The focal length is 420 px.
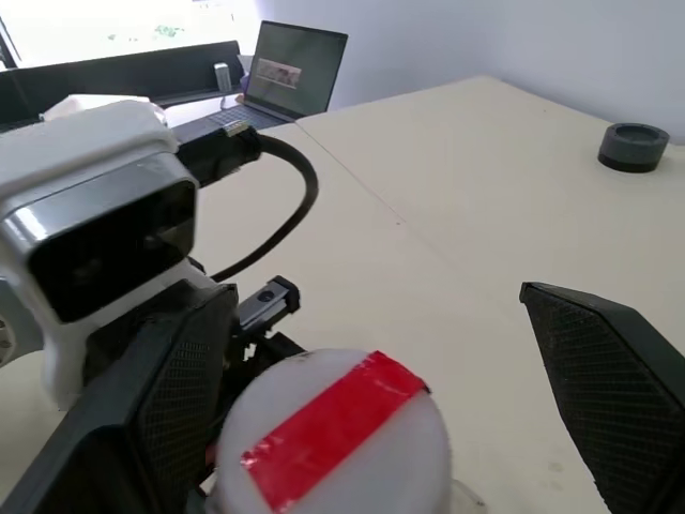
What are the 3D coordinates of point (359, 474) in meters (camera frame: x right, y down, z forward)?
(0.003, 0.037, 0.072)

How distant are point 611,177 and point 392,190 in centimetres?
24.8

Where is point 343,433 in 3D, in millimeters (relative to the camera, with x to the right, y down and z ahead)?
(1, 32, 76)

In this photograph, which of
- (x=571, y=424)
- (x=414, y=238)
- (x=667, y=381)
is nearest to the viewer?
(x=667, y=381)

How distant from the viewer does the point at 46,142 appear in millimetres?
95

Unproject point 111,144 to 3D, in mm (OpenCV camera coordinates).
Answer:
(-54, -27, 99)

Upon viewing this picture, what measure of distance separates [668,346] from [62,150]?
124mm

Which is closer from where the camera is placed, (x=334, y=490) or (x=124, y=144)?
(x=334, y=490)

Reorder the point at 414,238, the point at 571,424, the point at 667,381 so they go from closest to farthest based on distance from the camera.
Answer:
the point at 667,381 < the point at 571,424 < the point at 414,238

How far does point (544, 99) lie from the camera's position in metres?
0.67

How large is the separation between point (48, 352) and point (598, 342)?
0.14 metres

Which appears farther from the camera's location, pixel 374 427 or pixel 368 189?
pixel 368 189

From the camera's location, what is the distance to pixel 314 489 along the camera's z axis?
69 mm

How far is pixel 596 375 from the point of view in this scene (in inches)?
2.90

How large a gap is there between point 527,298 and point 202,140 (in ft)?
0.33

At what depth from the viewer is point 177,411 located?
69 millimetres

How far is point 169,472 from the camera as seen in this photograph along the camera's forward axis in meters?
0.07

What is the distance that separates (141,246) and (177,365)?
0.163 feet

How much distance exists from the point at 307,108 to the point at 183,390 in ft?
3.16

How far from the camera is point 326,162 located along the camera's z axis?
54.1 cm

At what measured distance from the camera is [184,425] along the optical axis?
0.07m

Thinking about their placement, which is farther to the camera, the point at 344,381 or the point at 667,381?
the point at 344,381

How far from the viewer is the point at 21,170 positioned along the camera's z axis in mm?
88
